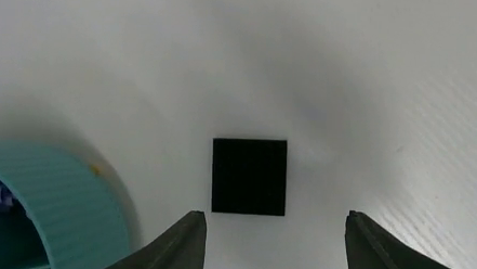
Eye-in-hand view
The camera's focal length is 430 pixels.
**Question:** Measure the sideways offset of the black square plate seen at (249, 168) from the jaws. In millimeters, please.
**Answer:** About 18 millimeters to the left.

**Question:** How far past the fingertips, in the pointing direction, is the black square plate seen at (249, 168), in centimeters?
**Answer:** 9.3 centimeters along the approach axis.

